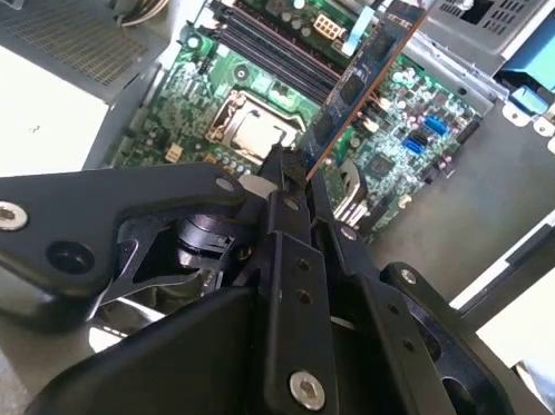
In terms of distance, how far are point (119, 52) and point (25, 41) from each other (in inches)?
2.57

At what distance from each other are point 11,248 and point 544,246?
271 millimetres

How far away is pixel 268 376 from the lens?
0.063 meters

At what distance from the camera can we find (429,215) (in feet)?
1.264

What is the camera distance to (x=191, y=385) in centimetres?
6.4

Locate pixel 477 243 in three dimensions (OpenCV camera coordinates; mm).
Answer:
(145, 26, 318)

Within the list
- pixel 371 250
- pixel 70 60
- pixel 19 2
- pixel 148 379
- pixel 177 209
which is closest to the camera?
pixel 148 379

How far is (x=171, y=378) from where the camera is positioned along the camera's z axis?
63 millimetres

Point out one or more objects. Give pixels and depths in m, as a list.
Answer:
- ram [366, 63]: 0.146 m

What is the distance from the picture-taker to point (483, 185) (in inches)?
13.43

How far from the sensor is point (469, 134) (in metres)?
0.379

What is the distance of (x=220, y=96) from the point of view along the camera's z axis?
1.193 ft

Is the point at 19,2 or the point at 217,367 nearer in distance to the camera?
the point at 217,367

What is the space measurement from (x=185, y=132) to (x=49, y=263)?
1.076 ft

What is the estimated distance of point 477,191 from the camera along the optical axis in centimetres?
34.3

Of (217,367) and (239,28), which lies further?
(239,28)

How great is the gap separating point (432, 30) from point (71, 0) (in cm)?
26.0

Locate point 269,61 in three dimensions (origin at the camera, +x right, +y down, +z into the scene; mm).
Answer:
(-6, -115, 342)
